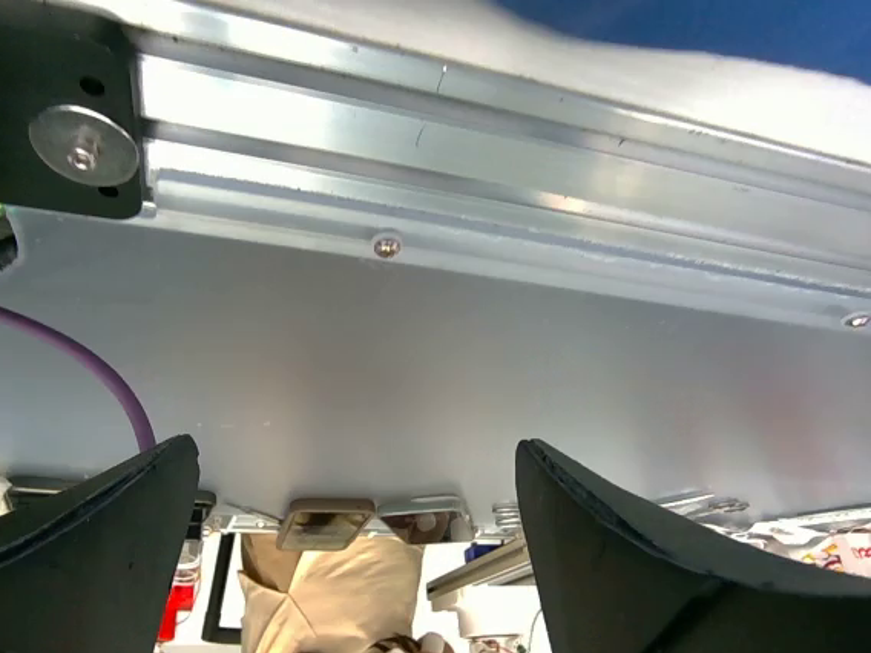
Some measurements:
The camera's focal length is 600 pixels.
Horizontally, the blue cloth at column 807, row 34 is offset from the gripper to the right.
